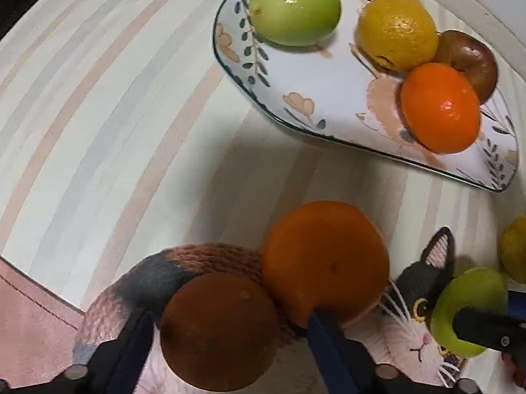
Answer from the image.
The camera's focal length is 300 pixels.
When the orange seen at x=439, y=104 is spotted after the brown round fruit seen at x=220, y=328 during a straight side-to-side glance across the photo, toward which side, right or left, is the glance moving? Return JSON. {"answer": "right"}
Suppose the orange seen at x=439, y=104 slid a tiny bit left within the picture. Would its on-screen distance from the brown round fruit seen at x=220, y=328 grow? Return JSON. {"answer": "no"}
Trimming the image upward from its lower edge, which of the green apple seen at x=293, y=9 or the brown round fruit seen at x=220, y=328 is the last to be trimmed off? Return JSON. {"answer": "the green apple"}
